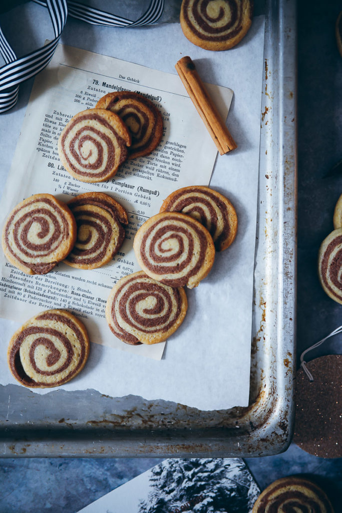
How far is the cinnamon roll cookie at [144, 310] to the cinnamon stick at [205, 105]?
15.5 cm
Based on this photo, what's the distance between the spiral cookie at [48, 349] and the surface at [186, 234]?
13.1 cm
depth of the spiral cookie at [48, 349]
31.1 cm
Report the depth value at the cinnamon roll cookie at [144, 310].
31.2 cm
Camera-to-cinnamon stick range?
30.9 cm
Need depth of the surface at [321, 339] from the camera.
33.2 cm
Less than 20 cm between the lens and the surface at [162, 260]?
no
Estimate the camera's range to the surface at [232, 47].
31.9 cm
